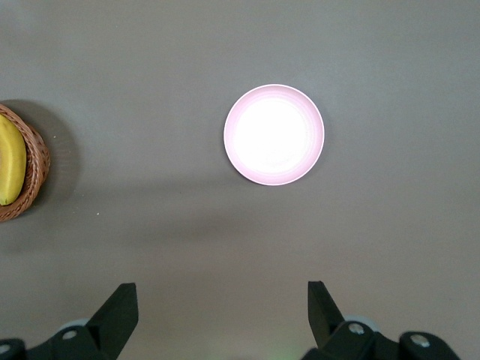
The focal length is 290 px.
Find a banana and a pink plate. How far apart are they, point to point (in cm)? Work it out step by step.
Banana: pixel (12, 144), depth ~ 55.7 cm
Pink plate: pixel (274, 134), depth ~ 58.3 cm
Difference in the image plane ~ 51.0 cm
Depth difference = 58.3 - 55.7 = 2.6 cm
Distance = sqrt(difference in the image plane**2 + depth difference**2) = sqrt(51.0**2 + 2.6**2) = 51.1 cm
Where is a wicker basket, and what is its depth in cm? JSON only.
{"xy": [37, 151], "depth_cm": 54.5}
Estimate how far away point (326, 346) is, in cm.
9.3
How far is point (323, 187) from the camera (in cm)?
60.5
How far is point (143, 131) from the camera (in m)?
0.599
